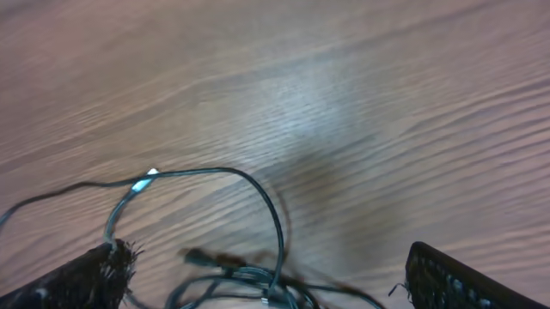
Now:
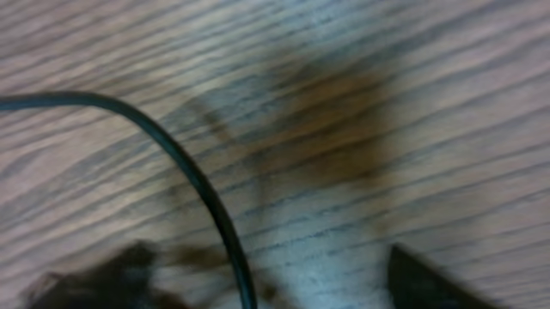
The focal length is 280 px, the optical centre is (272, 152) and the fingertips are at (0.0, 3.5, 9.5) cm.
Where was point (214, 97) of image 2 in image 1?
[267, 169]
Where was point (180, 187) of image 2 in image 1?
[250, 204]
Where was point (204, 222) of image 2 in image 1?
[260, 220]
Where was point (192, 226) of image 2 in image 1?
[254, 222]
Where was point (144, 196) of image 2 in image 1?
[235, 209]
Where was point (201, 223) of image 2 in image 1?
[258, 220]
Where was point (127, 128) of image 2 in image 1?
[232, 180]
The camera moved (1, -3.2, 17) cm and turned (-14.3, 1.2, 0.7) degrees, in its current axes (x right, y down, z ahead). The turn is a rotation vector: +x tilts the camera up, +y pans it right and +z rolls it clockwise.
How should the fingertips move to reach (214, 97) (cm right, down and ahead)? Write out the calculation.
Match in image 1: (267, 169)
Lens distortion: small
With the camera's turn undone = (267, 169) rotated by (14.3, -1.2, -0.7) degrees = (261, 99)
Parallax in x = 261 - 214 = 47 px
Pixels from centre = 261 - 272 = -11 px
Depth = (focal length * move right - pixels from centre * move ahead) / parallax = (280 * 1 - (-11) * 17) / 47 = (280 - (-187)) / 47 = 467 / 47 = 9.9 cm
Right of the camera = (x - centre x) * depth / focal length = (214 - 272) * 9.9 / 280 = -2.1 cm
Down from the camera = (y - centre y) * depth / focal length = (97 - 152) * 9.9 / 280 = -1.9 cm
From the fingertips = (right, down, depth) - fingertips = (-2.1, -1.9, 9.9) - (0.0, 3.5, 9.5) = (-2.1, -5.4, 0.4) cm
Is that point where the fingertips would close? no
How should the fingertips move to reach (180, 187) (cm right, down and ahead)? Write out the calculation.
Match in image 1: (250, 204)
Lens distortion: small
With the camera's turn undone = (250, 204) rotated by (14.3, -1.2, -0.7) degrees = (245, 134)
Parallax in x = 245 - 180 = 65 px
Pixels from centre = 245 - 272 = -27 px
Depth = (focal length * move right - pixels from centre * move ahead) / parallax = (280 * 1 - (-27) * 17) / 65 = (280 - (-459)) / 65 = 739 / 65 = 11.4 cm
Right of the camera = (x - centre x) * depth / focal length = (180 - 272) * 11.4 / 280 = -3.7 cm
Down from the camera = (y - centre y) * depth / focal length = (187 - 152) * 11.4 / 280 = 1.4 cm
From the fingertips = (right, down, depth) - fingertips = (-3.7, 1.4, 11.4) - (0.0, 3.5, 9.5) = (-3.7, -2.1, 1.9) cm
Is that point where the fingertips would close? no
